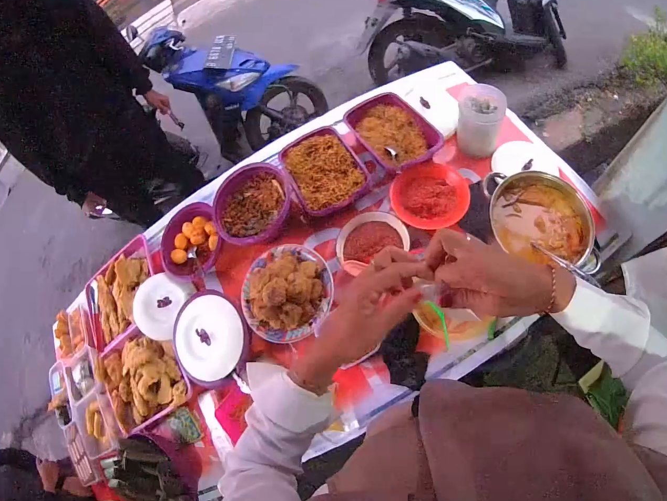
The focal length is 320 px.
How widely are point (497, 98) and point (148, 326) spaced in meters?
1.130

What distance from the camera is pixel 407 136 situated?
83.9 cm

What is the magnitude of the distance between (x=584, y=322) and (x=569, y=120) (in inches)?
84.98

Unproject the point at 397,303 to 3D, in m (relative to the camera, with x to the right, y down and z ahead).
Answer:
(0.061, 0.051, 0.306)

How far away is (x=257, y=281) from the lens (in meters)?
0.692

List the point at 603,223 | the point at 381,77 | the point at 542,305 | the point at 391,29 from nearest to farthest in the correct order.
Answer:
1. the point at 542,305
2. the point at 603,223
3. the point at 391,29
4. the point at 381,77

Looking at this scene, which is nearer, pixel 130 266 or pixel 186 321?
pixel 186 321

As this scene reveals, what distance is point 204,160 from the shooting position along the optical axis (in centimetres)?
157.4

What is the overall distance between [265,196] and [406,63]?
123.6 centimetres

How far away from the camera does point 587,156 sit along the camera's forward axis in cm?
183.4

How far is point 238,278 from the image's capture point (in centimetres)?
84.9

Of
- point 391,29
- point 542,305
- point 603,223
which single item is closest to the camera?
point 542,305

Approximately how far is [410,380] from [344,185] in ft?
1.644

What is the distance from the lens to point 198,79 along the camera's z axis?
1.076 m

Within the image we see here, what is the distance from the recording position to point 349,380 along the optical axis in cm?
69.2

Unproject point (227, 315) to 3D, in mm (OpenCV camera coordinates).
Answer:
(-254, 148, 726)

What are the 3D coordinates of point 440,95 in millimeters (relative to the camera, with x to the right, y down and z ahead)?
(304, -471, 855)

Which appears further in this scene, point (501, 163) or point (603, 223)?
point (501, 163)

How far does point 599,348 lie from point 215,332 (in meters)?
0.742

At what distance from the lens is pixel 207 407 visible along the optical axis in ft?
2.390

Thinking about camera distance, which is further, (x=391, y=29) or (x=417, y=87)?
(x=391, y=29)

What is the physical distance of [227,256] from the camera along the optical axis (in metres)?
0.901

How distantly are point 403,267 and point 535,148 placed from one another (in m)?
0.810
